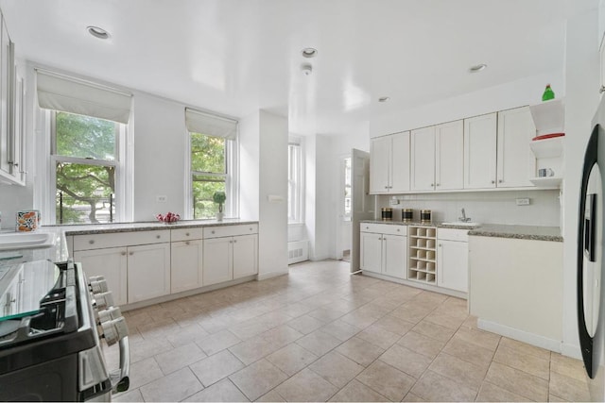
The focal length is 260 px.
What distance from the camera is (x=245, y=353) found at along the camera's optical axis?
2070 mm

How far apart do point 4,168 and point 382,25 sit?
276 cm

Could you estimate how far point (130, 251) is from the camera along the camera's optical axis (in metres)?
2.84

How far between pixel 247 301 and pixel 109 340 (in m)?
2.57

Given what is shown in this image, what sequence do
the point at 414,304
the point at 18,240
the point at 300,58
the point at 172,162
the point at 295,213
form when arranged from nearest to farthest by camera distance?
the point at 18,240, the point at 300,58, the point at 414,304, the point at 172,162, the point at 295,213

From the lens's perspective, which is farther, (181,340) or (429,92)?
(429,92)

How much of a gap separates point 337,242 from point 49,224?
4.42 m

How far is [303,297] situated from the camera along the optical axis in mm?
3266

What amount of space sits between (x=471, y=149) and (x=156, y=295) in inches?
168

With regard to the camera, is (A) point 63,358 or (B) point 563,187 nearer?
(A) point 63,358

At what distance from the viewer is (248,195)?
4.25 metres

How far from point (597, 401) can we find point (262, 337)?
203cm

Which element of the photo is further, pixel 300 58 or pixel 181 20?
pixel 300 58

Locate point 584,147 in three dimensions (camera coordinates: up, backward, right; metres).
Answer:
(0.41, -2.00, 2.15)

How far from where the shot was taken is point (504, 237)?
238 cm

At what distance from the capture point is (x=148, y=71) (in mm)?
2816

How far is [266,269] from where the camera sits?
414 cm

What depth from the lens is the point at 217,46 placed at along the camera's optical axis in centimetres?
240

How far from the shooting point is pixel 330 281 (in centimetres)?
393

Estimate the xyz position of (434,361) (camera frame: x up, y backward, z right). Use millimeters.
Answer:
(-1205, -1978, 994)

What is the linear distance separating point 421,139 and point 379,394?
332 cm

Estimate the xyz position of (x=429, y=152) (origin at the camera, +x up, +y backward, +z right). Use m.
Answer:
(0.70, -3.76, 1.82)

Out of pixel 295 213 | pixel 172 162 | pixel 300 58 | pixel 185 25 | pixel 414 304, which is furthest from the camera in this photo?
pixel 295 213
